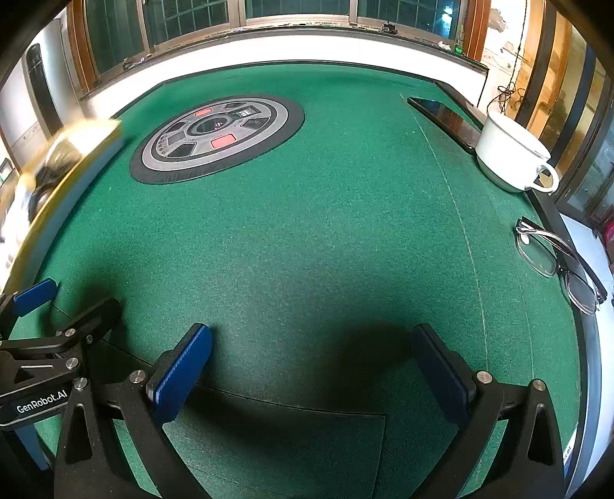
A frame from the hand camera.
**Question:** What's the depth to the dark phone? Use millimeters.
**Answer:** About 262mm

